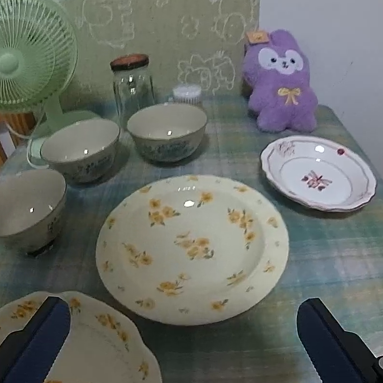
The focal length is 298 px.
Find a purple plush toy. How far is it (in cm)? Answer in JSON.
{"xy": [282, 81], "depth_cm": 48.1}
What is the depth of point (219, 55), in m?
0.569
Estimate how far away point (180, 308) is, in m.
0.255
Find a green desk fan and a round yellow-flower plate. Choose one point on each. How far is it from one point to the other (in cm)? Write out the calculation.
Green desk fan: at (17, 57), depth ≈ 34.4 cm
Round yellow-flower plate: at (192, 249), depth ≈ 33.6 cm
Offset in the image plane ≈ 37.7 cm
Depth offset = 34.4 − 33.6 = 0.8 cm
Straight-line distance = √(offset in the image plane² + depth offset²) = √(37.7² + 0.8²) = 37.7 cm
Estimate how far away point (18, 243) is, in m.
0.297
